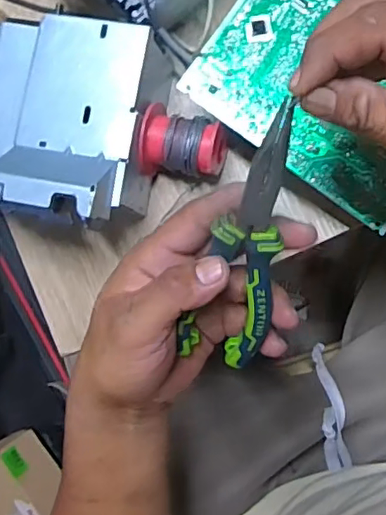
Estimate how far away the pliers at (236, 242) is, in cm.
29.7
